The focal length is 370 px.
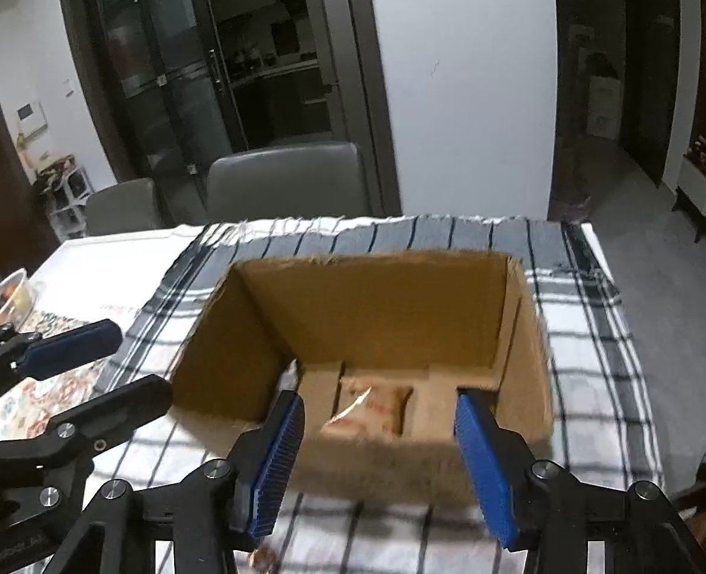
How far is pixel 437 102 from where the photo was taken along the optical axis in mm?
1142

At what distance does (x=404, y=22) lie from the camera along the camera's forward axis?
3.190 ft

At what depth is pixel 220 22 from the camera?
281.6 centimetres

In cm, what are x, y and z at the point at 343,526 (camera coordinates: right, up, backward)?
(-1.2, -20.2, -26.4)

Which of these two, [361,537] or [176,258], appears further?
[176,258]

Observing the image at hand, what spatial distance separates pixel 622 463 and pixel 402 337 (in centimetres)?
24.6

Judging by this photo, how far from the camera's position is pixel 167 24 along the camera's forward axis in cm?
119.4

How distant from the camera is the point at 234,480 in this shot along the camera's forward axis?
0.244 ft

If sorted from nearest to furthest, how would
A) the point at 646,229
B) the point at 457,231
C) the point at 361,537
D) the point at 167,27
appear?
the point at 361,537 → the point at 457,231 → the point at 167,27 → the point at 646,229

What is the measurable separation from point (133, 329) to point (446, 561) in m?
0.543

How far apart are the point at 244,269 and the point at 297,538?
238mm

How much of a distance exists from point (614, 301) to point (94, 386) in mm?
733

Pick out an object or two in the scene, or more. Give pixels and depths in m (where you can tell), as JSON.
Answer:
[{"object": "clear snack packet", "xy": [374, 407]}, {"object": "open cardboard box", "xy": [374, 306], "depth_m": 0.311}, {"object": "striped cloth", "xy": [582, 366], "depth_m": 0.328}]

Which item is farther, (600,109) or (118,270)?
(600,109)

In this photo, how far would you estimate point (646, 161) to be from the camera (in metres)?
2.024

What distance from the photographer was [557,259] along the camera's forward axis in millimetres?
459

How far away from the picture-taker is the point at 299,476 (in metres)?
0.241

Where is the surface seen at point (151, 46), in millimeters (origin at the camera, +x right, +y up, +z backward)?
(-981, 1139, -1276)
